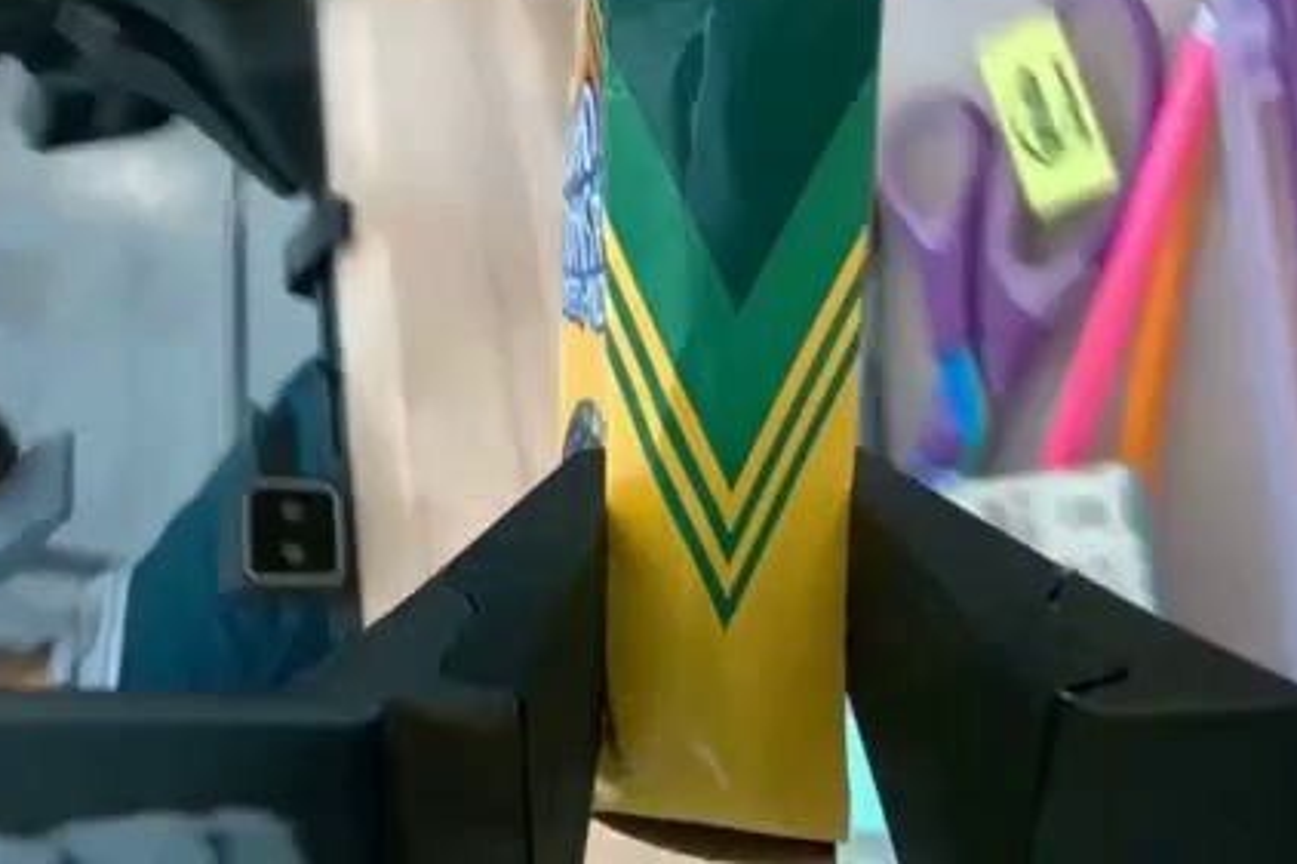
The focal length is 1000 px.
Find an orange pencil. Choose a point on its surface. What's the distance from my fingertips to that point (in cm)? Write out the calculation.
Where the fingertips would meet: pixel (713, 484), depth ≈ 10.9 cm
Orange pencil: pixel (1154, 352), depth ≈ 22.4 cm
Ahead = object depth − fingertip depth = 22.4 − 10.9 = 11.5 cm
Right of the fingertips ≈ 11.1 cm
Down from the fingertips ≈ -1.0 cm
Total distance = √(ahead² + right² + down²) = √(11.5² + 11.1² + (-1.0)²) = 16.0 cm
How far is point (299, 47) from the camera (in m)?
0.313
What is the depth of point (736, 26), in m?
0.085
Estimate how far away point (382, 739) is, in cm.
3.5
